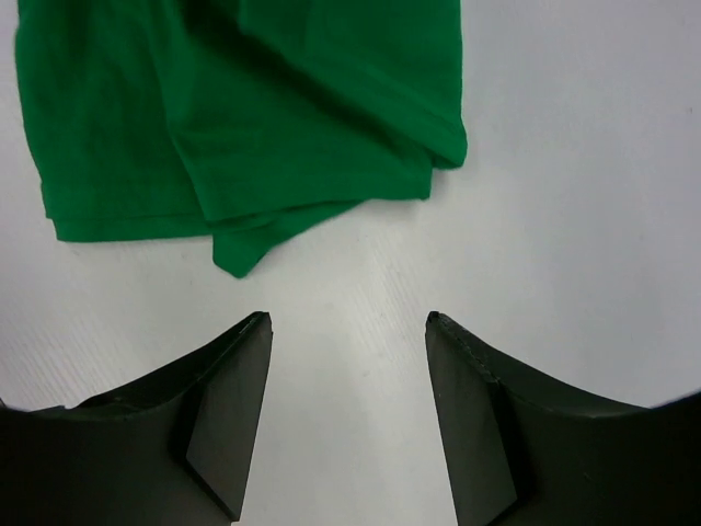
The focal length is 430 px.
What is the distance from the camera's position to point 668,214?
0.931 feet

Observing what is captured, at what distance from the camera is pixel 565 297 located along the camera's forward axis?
0.946ft

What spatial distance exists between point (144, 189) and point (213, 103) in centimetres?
6.3

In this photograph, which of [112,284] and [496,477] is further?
[112,284]

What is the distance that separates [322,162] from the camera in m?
0.243

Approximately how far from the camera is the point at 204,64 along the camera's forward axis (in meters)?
0.219

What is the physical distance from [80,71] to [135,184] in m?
0.065

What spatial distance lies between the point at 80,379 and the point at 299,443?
14.7cm

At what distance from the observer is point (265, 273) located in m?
0.269

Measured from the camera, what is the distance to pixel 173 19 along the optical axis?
217 millimetres

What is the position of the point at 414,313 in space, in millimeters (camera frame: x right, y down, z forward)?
(44, 34, 282)

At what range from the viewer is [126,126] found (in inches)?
9.23

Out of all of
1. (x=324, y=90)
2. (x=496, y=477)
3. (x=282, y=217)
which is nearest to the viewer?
(x=496, y=477)

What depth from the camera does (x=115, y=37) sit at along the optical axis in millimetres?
228

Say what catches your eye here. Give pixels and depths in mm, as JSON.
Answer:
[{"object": "green t-shirt", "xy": [241, 110], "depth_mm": 227}]

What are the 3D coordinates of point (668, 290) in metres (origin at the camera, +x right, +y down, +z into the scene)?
(0.222, 0.020, 0.294)

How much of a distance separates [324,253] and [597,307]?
18.9 cm
